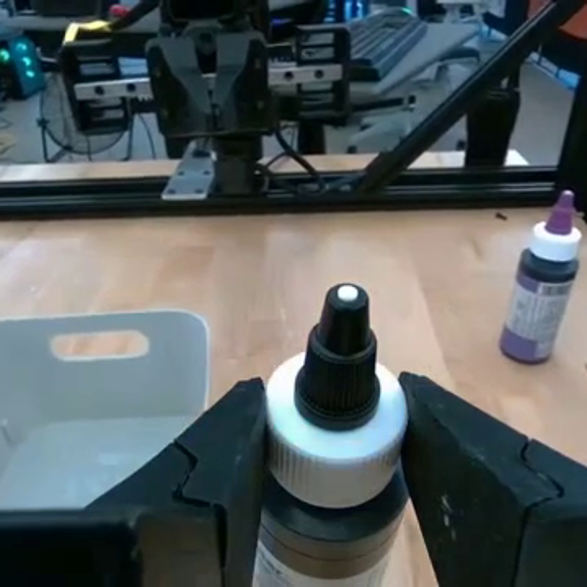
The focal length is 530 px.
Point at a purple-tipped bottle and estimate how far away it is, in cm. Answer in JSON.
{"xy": [547, 269], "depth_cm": 32.4}
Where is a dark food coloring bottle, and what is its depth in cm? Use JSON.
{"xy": [336, 408], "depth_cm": 8.8}
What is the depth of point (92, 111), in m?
0.348
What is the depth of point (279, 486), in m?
0.098
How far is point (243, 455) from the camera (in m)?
0.073
